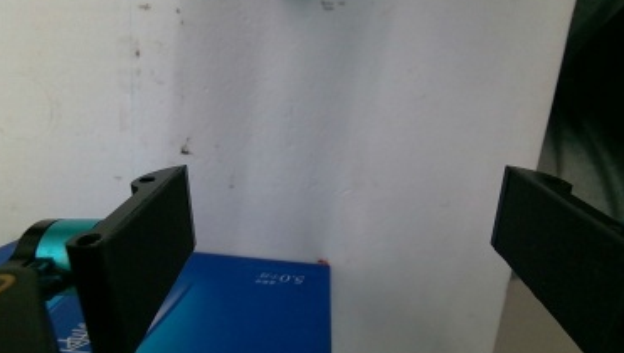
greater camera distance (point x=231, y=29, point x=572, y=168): point x=572, y=168
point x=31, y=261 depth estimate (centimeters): 7.2
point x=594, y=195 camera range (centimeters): 36.1
